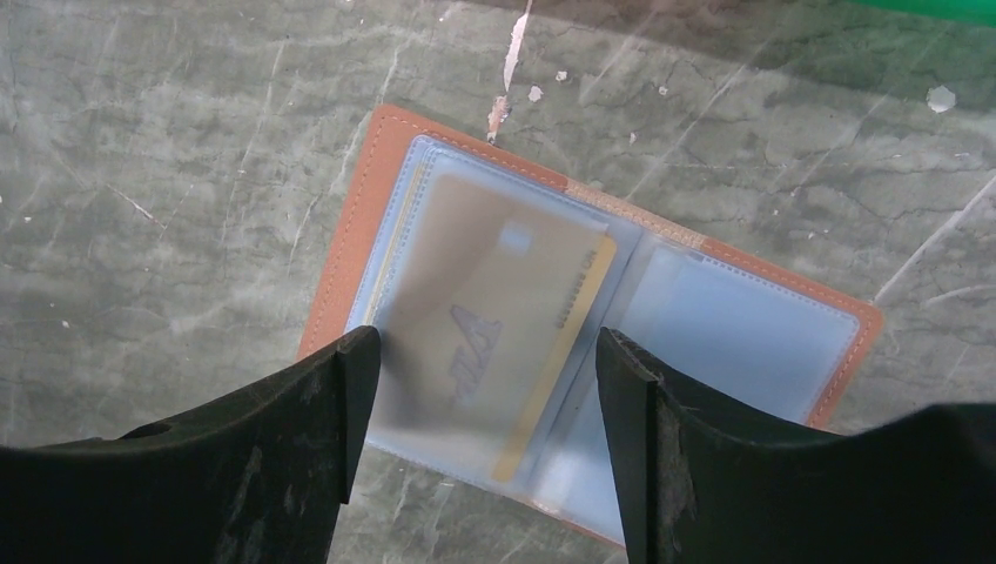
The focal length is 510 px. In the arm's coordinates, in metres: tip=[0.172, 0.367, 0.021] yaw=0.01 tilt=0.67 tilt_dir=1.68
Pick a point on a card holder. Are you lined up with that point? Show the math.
Card holder: at (492, 259)
Going straight down, the gripper lands at: (491, 333)
Offset right in the picture ≈ 0.000 m
Offset up in the picture ≈ 0.023 m
Picture right, in the arm's axes = (cos(yaw), sin(yaw)) = (cos(0.01), sin(0.01)) = (1.000, 0.010)
Picture up, in the arm's axes = (-sin(yaw), cos(yaw)) = (-0.010, 1.000)
Move = offset right * picture right + offset up * picture up = 0.000 * (1.000, 0.010) + 0.023 * (-0.010, 1.000) = (0.000, 0.023) m
Target = tip + move = (0.172, 0.367) + (0.000, 0.023) = (0.172, 0.390) m
Distance to move = sqrt(0.000^2 + 0.023^2) = 0.023 m
Lined up (within 0.02 m)? 0.023 >= 0.02, so no
